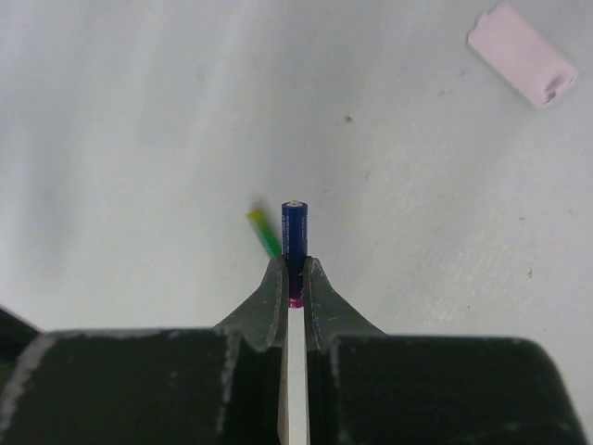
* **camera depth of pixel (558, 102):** 20.3 cm
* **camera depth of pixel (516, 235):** 21.4 cm
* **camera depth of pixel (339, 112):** 22.8 cm
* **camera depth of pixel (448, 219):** 22.0 cm
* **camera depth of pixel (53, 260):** 28.0 cm
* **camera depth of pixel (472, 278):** 22.1 cm
